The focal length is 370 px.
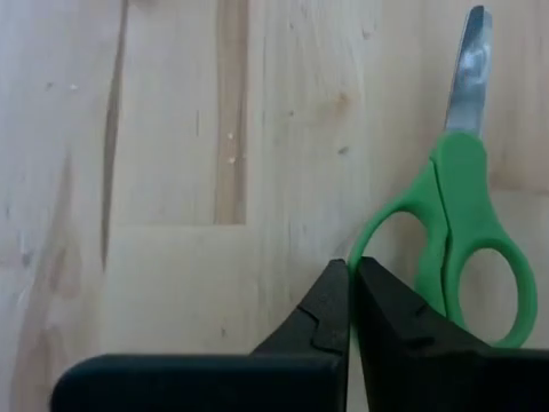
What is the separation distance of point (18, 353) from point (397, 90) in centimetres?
15.0

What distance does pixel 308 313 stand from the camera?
71 millimetres

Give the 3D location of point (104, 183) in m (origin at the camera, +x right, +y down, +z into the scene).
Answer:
(-0.055, -0.007, 0.126)

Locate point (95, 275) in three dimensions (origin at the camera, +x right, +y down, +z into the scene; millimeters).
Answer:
(-55, 21, 120)

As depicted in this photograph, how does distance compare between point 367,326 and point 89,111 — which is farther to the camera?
point 89,111

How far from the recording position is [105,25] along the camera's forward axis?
5.42 inches

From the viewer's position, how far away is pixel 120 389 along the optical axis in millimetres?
37

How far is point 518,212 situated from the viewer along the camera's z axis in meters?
0.126

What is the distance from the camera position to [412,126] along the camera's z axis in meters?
0.132

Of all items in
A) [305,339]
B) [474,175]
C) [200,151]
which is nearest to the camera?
[305,339]

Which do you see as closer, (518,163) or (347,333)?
(347,333)

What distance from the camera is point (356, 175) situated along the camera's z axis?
5.05 inches

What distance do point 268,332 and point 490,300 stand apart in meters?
0.076

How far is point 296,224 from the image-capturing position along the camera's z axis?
0.407 ft

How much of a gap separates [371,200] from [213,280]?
0.194 ft

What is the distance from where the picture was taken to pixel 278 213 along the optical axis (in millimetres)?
125
